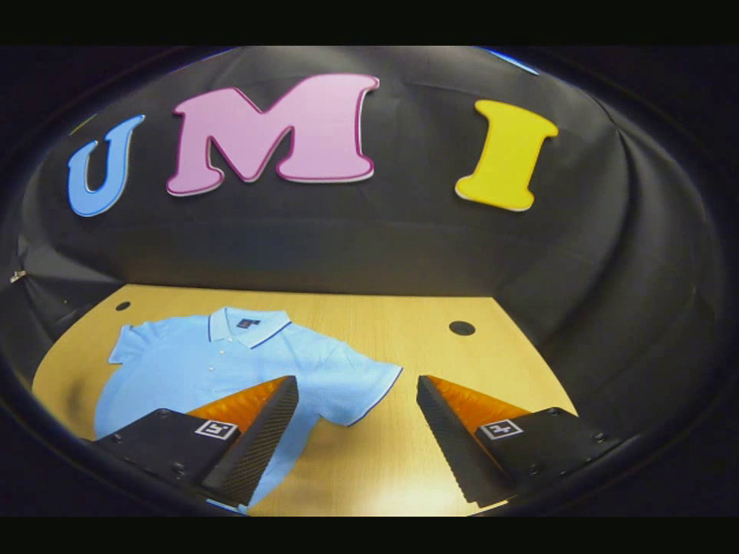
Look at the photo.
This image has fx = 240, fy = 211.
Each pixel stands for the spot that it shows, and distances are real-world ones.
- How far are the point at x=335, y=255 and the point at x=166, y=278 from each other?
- 53.8 cm
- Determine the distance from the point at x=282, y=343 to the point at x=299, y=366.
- 7.0 cm
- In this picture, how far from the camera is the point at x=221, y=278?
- 50.9 cm
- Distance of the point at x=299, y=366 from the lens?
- 32.8 cm
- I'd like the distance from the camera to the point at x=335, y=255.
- 48.5 cm
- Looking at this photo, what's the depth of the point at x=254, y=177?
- 32.6 cm
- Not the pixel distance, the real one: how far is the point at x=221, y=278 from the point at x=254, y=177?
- 32.6 cm
